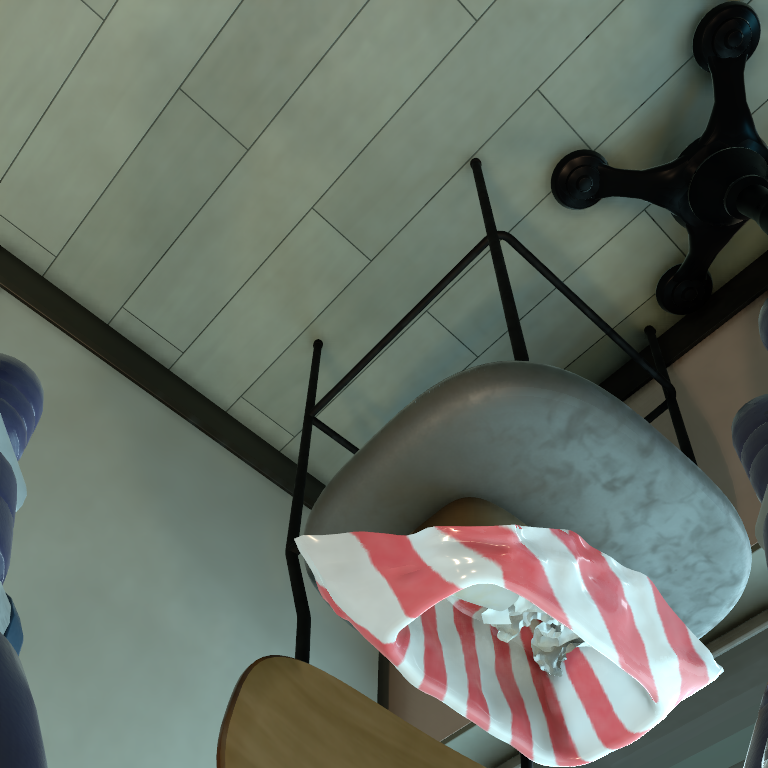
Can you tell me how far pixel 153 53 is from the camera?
121.7 centimetres

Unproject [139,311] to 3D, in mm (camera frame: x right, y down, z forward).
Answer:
(-523, -155, 1456)

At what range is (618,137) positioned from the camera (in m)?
1.271

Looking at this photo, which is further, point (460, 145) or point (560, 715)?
point (460, 145)

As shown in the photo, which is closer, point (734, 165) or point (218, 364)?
point (734, 165)

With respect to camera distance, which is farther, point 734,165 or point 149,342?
point 149,342

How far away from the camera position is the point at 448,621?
33.16 inches

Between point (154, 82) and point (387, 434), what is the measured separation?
87.1 centimetres

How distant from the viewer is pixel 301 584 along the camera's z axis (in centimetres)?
86.7

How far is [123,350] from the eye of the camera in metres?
1.451

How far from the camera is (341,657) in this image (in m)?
1.323

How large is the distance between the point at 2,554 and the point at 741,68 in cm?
138.3

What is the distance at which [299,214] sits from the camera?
135.1 cm

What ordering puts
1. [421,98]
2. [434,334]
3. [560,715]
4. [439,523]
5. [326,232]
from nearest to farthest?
[439,523] → [560,715] → [421,98] → [326,232] → [434,334]

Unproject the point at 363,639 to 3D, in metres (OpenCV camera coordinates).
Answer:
(-0.042, 0.527, 1.406)

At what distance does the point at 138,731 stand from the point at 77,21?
116.1cm

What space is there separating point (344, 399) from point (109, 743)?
0.833 m

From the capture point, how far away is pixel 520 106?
1.249 meters

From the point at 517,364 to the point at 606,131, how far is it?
0.737 meters

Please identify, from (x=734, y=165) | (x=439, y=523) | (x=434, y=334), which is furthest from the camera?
(x=434, y=334)

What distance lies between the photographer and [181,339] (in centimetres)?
148.6

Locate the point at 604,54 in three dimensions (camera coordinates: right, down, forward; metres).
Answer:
(0.390, -0.583, 1.205)

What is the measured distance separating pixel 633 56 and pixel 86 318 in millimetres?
1178
